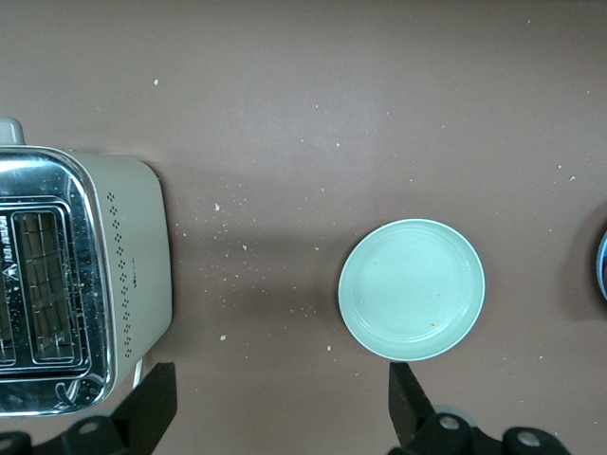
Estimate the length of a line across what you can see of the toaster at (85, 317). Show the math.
Real size: about 23.8 cm
Opposite edges: (85, 153), (85, 408)
Apparent size = 408 - 153 = 255 px
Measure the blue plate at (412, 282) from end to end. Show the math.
Real size: about 19.7 cm
Opposite edges: (359, 341), (463, 238)
Apparent size = sqrt((463 - 359)^2 + (341 - 238)^2) = 146 px
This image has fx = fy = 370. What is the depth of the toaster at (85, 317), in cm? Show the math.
Distance = focal length * real size / apparent size = 370 * 23.8 / 255 = 34.5 cm
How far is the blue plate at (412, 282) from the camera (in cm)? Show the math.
Distance = focal length * real size / apparent size = 370 * 19.7 / 146 = 49.9 cm
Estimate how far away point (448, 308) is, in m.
0.52
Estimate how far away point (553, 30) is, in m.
0.47
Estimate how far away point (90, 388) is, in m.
0.34
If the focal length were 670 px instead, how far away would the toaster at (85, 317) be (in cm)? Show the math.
Distance = focal length * real size / apparent size = 670 * 23.8 / 255 = 62.5 cm
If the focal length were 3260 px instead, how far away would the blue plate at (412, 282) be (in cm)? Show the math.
Distance = focal length * real size / apparent size = 3260 * 19.7 / 146 = 439.9 cm
